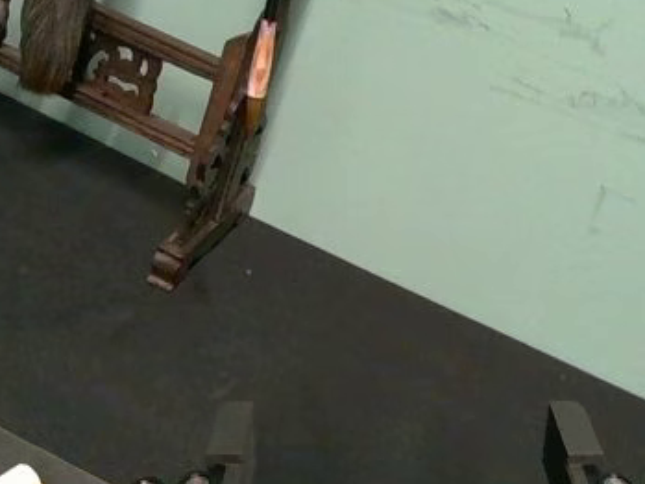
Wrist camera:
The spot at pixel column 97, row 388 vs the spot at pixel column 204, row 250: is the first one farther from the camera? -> No
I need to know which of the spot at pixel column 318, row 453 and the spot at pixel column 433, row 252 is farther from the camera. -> spot at pixel column 433, row 252
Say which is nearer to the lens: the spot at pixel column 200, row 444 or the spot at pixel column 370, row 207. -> spot at pixel column 200, row 444
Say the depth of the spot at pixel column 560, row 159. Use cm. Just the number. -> 37.4
